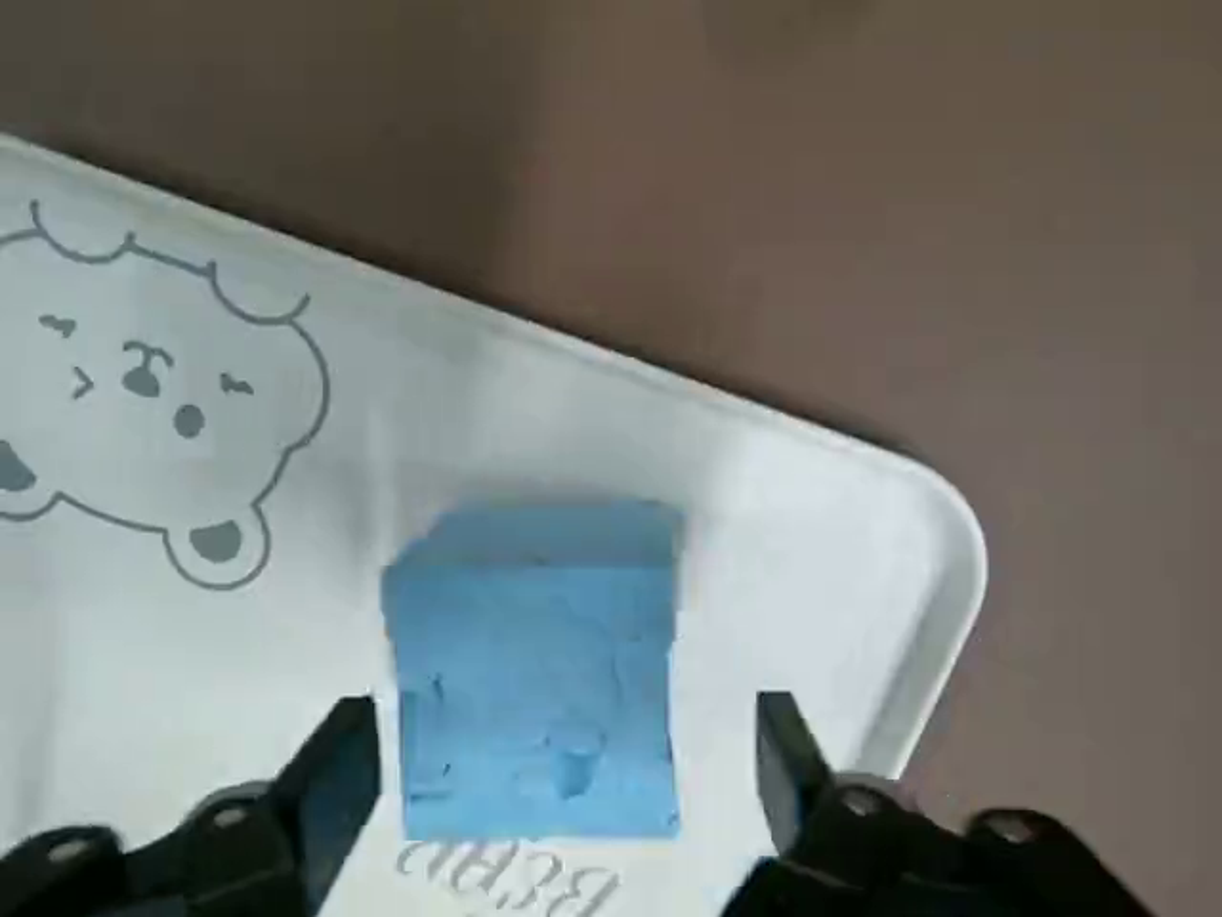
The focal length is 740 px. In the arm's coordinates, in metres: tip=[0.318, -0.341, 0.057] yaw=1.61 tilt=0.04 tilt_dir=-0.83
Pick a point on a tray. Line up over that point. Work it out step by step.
Tray: at (243, 411)
Going straight down, the gripper lands at: (573, 720)
Gap right in the image ≈ -0.094 m
Gap up in the image ≈ 0.062 m
Image right, in the arm's axes = (cos(yaw), sin(yaw)) = (cos(1.61), sin(1.61)) = (-0.039, 0.999)
Image up, in the arm's axes = (-sin(yaw), cos(yaw)) = (-0.999, -0.039)
Move = gap right × image right + gap up × image up = -0.094 × (-0.039, 0.999) + 0.062 × (-0.999, -0.039) = (-0.058, -0.096) m
Target = tip + move = (0.318, -0.341) + (-0.058, -0.096) = (0.260, -0.437) m
Distance to move = √((-0.058)² + (-0.096)²) = 0.112 m
Lined up already (within 0.02 m)? 0.112 ≥ 0.02, so no
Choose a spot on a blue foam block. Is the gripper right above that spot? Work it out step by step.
Blue foam block: at (527, 612)
Going straight down, the gripper lands at: (573, 720)
Gap right in the image ≈ -0.008 m
Gap up in the image ≈ 0.026 m
Image right, in the arm's axes = (cos(yaw), sin(yaw)) = (cos(1.61), sin(1.61)) = (-0.039, 0.999)
Image up, in the arm's axes = (-sin(yaw), cos(yaw)) = (-0.999, -0.039)
Move = gap right × image right + gap up × image up = -0.008 × (-0.039, 0.999) + 0.026 × (-0.999, -0.039) = (-0.026, -0.009) m
Target = tip + move = (0.318, -0.341) + (-0.026, -0.009) = (0.292, -0.350) m
Distance to move = √((-0.026)² + (-0.009)²) = 0.028 m
Lined up (within 0.02 m)? 0.028 ≥ 0.02, so no
